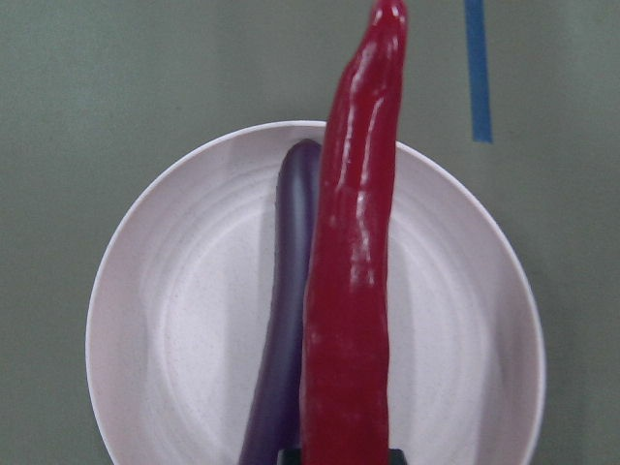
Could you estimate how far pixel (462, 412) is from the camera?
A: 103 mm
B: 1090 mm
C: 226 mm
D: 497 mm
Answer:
C
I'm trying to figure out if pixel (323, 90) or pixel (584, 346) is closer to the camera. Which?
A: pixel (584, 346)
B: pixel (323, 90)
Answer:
A
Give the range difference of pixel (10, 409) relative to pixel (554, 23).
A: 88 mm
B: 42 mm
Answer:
B
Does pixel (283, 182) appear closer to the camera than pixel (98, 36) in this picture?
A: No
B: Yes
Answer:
B
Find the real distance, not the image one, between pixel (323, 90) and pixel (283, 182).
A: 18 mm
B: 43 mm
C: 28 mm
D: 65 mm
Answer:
D
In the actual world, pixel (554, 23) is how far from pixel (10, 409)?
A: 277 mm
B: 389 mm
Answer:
B
